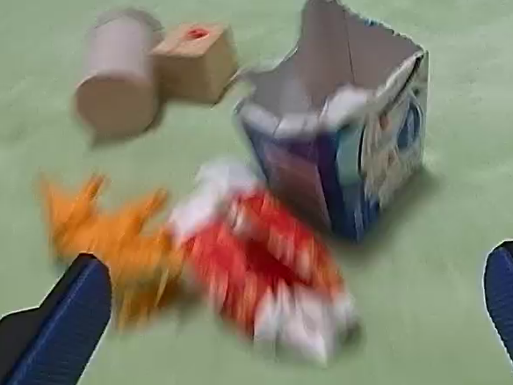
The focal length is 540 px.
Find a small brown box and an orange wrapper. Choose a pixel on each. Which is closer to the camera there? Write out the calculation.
Small brown box: pixel (195, 60), depth: about 29.4 cm
Orange wrapper: pixel (108, 234), depth: about 22.0 cm
Depths: 22.0 < 29.4
Answer: orange wrapper
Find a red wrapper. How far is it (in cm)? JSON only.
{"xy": [267, 261], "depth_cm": 19.9}
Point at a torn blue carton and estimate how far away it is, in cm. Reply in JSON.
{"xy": [345, 120], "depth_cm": 17.8}
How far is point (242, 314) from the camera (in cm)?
19.3
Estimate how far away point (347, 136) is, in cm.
18.1
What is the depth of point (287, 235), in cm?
19.8
